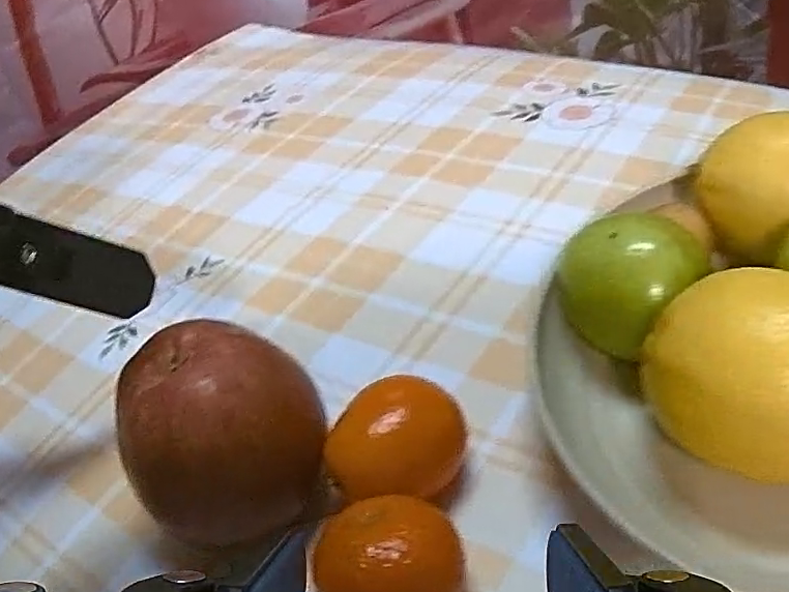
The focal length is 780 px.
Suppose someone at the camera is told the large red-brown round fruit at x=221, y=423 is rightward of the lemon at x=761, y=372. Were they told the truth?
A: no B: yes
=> A
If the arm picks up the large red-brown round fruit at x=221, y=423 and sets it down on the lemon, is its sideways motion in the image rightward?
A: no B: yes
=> B
